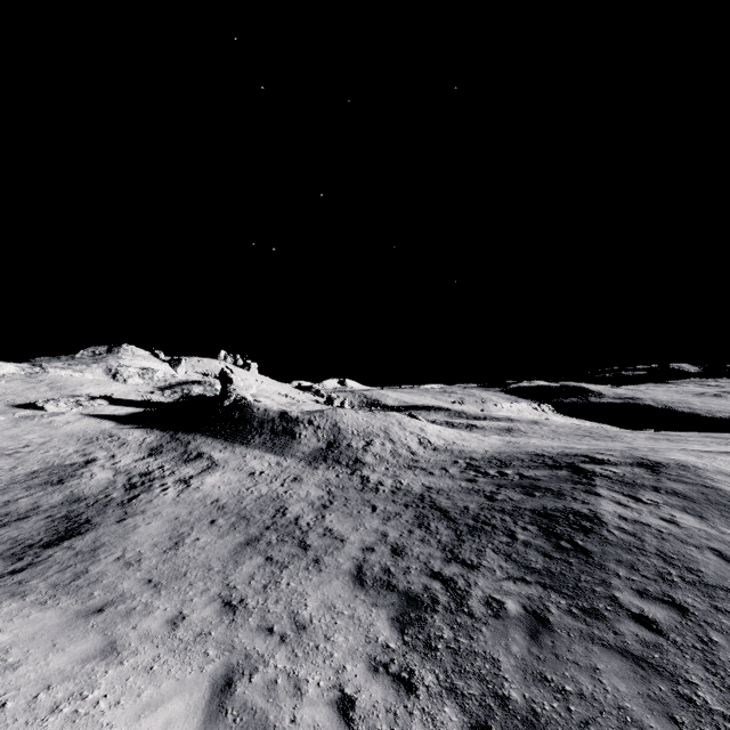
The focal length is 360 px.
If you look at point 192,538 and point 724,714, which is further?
point 192,538

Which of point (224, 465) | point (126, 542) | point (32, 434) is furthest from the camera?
point (32, 434)

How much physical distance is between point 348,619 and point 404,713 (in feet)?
7.60

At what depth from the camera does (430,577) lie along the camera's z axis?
8945 millimetres

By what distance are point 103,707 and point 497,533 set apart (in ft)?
32.5

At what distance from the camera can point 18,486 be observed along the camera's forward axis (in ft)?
57.0

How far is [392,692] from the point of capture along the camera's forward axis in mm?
5707

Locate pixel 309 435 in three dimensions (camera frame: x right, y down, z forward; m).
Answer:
(-4.05, 5.13, 26.70)

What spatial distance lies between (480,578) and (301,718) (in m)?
5.12

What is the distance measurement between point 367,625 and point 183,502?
11376mm

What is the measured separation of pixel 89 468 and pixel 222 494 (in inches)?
394

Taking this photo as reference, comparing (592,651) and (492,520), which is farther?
(492,520)

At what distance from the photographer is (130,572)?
9.60m

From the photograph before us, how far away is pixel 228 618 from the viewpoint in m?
7.53

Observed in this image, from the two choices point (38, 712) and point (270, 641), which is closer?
point (38, 712)

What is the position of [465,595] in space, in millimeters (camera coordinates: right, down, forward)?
(2243, 5132, 8109)

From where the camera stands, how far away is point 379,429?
97.1ft

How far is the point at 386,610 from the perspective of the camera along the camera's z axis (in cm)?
779

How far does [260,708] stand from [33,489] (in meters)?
18.2

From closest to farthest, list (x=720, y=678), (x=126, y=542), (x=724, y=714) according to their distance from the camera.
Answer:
(x=724, y=714) < (x=720, y=678) < (x=126, y=542)

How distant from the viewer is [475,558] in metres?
9.84

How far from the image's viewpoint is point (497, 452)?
2447cm

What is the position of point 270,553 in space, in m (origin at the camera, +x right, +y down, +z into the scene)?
(-2.75, 5.52, 10.66)
